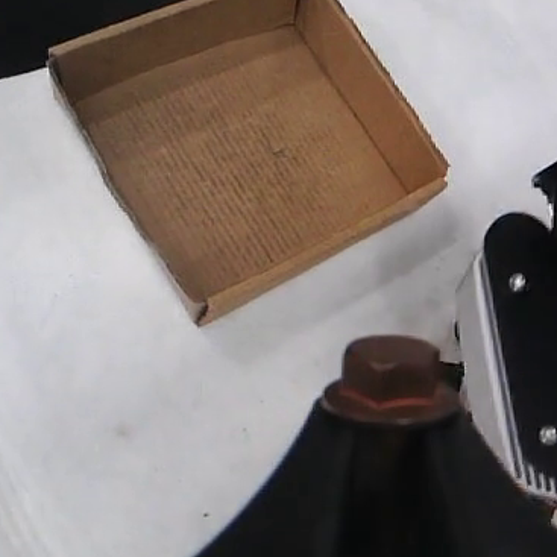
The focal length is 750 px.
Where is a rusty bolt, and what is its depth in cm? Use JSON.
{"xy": [389, 375], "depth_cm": 10.4}
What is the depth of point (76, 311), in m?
0.365
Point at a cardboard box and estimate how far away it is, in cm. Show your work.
Pixel: (251, 140)
Endpoints: (114, 197), (372, 51)
Span in pixels = sqrt((372 - 114)**2 + (197 - 51)**2) = 296 px
Actual span ~ 16.5 cm
Depth = focal length * actual span / span in pixels = 750 * 16.5 / 296 = 41.8 cm
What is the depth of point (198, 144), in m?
0.417
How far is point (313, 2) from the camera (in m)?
0.445
